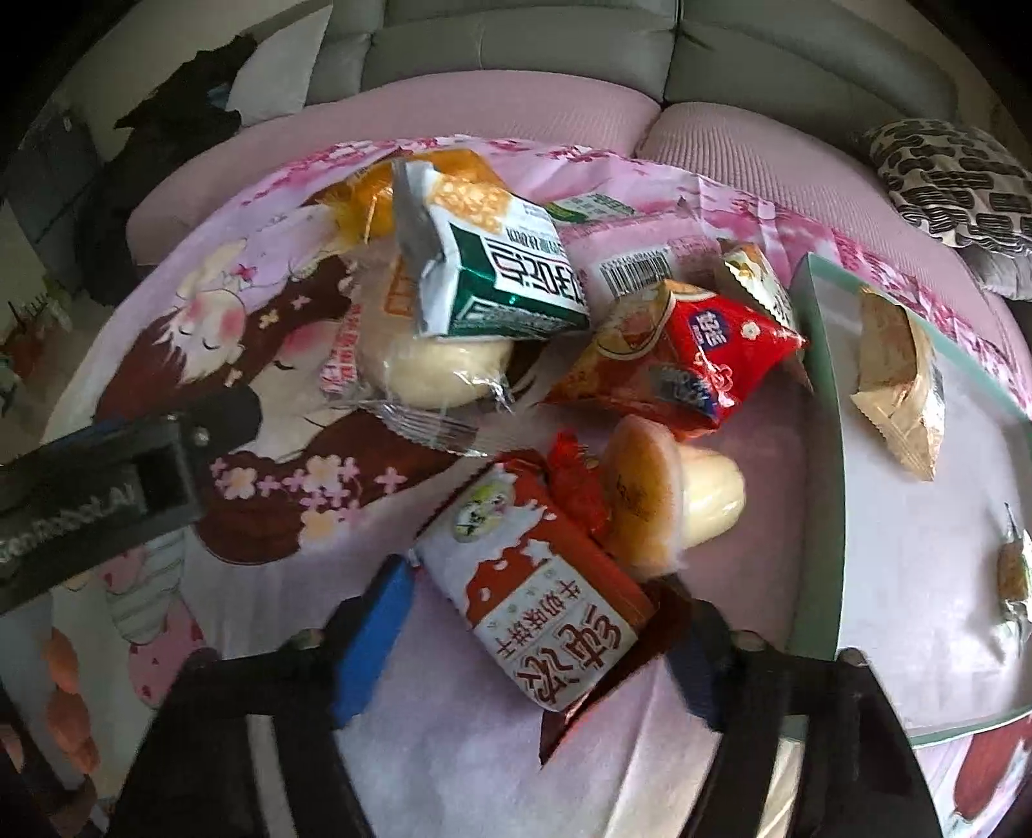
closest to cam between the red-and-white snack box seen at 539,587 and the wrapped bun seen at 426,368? That would be the red-and-white snack box.
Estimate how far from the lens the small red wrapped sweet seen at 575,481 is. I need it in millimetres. The depth is 105 mm.
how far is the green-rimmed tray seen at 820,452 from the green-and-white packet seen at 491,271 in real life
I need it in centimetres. About 13.1 cm apart.
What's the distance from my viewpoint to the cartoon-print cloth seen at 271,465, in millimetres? About 139 mm.
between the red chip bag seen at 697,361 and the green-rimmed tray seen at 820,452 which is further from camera It's the green-rimmed tray.
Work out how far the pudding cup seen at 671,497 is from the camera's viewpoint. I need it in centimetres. Estimated at 9.2 cm.
